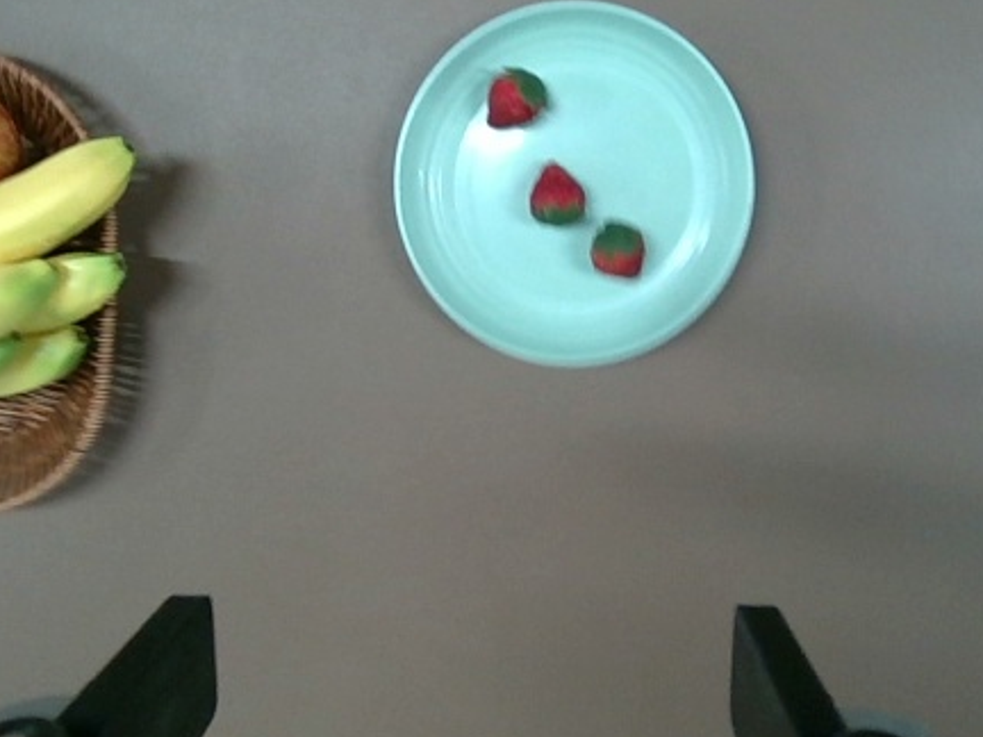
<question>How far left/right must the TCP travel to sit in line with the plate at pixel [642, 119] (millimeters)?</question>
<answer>Right by 73 millimeters</answer>
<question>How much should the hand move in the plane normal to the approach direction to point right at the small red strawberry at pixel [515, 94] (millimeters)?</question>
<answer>Right by 1 millimeter / up by 158 millimeters</answer>
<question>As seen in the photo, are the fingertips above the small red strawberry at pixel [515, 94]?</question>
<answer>No</answer>
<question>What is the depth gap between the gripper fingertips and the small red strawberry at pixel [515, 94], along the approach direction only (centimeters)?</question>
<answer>33.6 centimeters</answer>
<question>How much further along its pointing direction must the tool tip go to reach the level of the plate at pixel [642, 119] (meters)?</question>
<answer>0.352 meters</answer>
